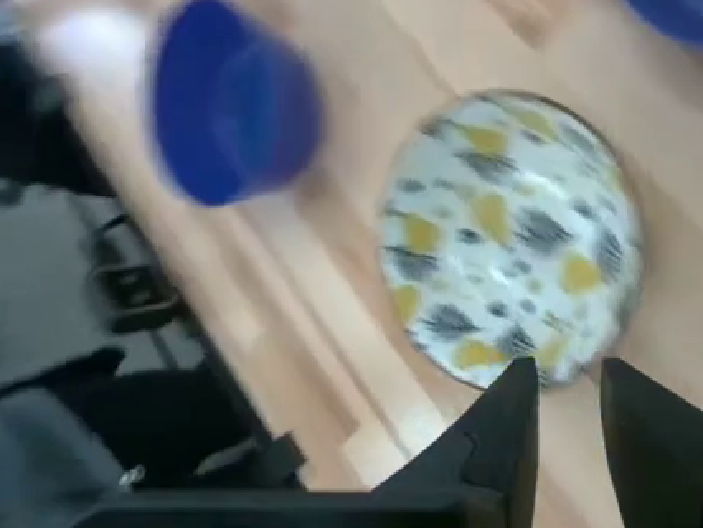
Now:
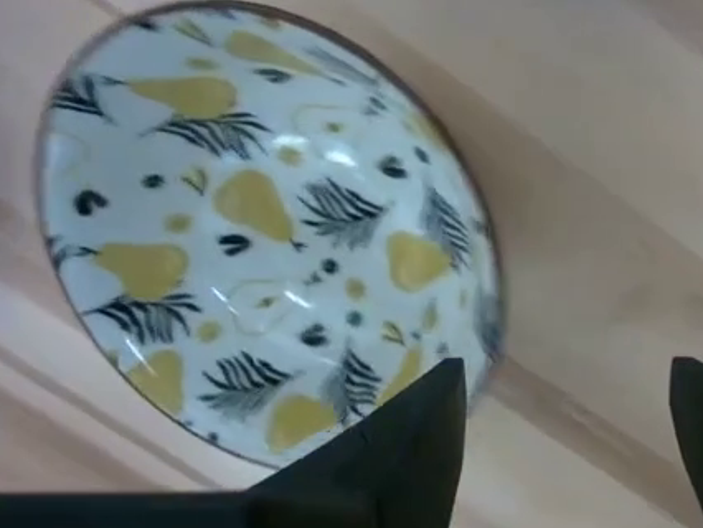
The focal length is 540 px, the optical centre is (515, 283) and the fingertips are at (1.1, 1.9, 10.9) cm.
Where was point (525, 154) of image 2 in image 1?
[681, 220]
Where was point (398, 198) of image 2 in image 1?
[583, 232]
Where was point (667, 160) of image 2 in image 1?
out of view
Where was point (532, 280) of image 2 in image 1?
[663, 312]
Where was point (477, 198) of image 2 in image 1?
[641, 238]
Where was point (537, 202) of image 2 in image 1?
[681, 255]
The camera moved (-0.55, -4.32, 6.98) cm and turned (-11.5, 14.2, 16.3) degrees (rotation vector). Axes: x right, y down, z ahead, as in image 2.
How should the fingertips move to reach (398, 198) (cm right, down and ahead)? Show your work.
In image 1: (583, 232)
Lens distortion: small
Without the rotation = (583, 232) rotated by (11.5, -14.2, -16.3) degrees = (416, 121)
Parallax in y = 121 - 198 = -77 px
Pixels from centre = 121 - 283 = -162 px
Depth = (focal length * move down - pixels from centre * move ahead) / parallax = (540 * (-4.32) - (-162) * 6.98) / (-77) = (-2332.8 - (-1130.76)) / (-77) = -1202.04 / (-77) = 15.6 cm
Right of the camera = (x - centre x) * depth / focal length = (398 - 515) * 15.6 / 540 = -3.4 cm
Down from the camera = (y - centre y) * depth / focal length = (198 - 283) * 15.6 / 540 = -2.5 cm
Offset = (right, down, depth) - fingertips = (-3.4, -2.5, 15.6) - (1.1, 1.9, 10.9) = (-4.5, -4.4, 4.7) cm
Between the fingers? no
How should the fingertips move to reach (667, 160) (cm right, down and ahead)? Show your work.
In image 1: out of view, so can't triangulate
Depth: about 14.3 cm
Right of the camera = (x - centre x) * depth / focal length = (667 - 515) * 14.3 / 540 = 4.0 cm
Down from the camera = (y - centre y) * depth / focal length = (160 - 283) * 14.3 / 540 = -3.3 cm
Offset = (right, down, depth) - fingertips = (4.0, -3.3, 14.3) - (1.1, 1.9, 10.9) = (2.9, -5.2, 3.4) cm
Between the fingers? no
